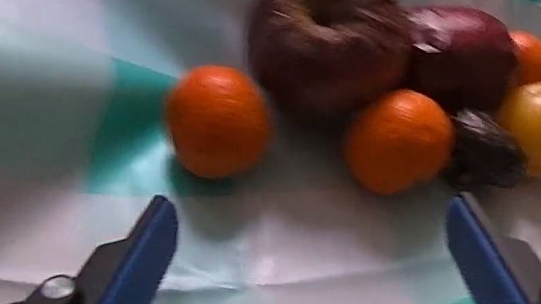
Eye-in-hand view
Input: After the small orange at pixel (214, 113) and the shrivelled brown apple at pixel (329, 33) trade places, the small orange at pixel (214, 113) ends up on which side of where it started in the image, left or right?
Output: Right
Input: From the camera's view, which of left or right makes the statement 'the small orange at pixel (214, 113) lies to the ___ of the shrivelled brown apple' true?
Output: Left
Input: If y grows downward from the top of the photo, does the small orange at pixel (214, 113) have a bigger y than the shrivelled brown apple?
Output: Yes
